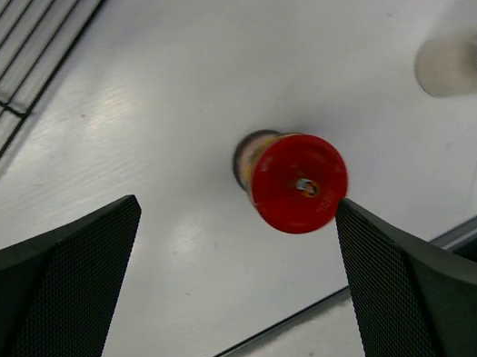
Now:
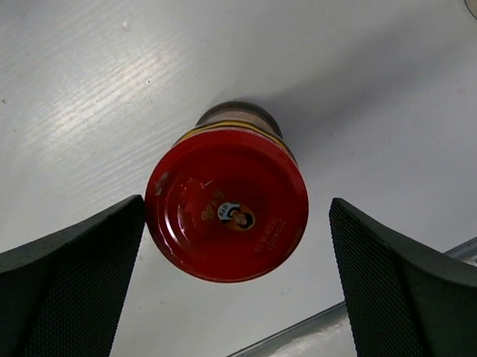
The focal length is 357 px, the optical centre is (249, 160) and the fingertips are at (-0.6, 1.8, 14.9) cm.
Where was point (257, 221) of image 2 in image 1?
[320, 191]
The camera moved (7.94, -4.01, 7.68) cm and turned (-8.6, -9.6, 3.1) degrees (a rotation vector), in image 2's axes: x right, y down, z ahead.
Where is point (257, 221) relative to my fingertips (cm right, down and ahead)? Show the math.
Same point in image 1: (320, 191)
Lens distortion: small
Corrected for the turn = (320, 191) rotated by (8.6, 9.6, -3.1) degrees = (385, 132)
Parallax in x = 385 - 257 = 128 px
Pixels from centre = 385 - 249 = 136 px
Depth = (focal length * move right - pixels from centre * move ahead) / parallax = (357 * 7.94 - 136 * 7.68) / 128 = (2834.58 - 1044.48) / 128 = 1790.1 / 128 = 14.0 cm
Right of the camera = (x - centre x) * depth / focal length = (257 - 249) * 14.0 / 357 = 0.3 cm
Down from the camera = (y - centre y) * depth / focal length = (221 - 160) * 14.0 / 357 = 2.4 cm
From the fingertips = (right, down, depth) - fingertips = (0.3, 2.4, 14.0) - (-0.6, 1.8, 14.9) = (0.9, 0.6, -0.9) cm
Between the fingers? yes
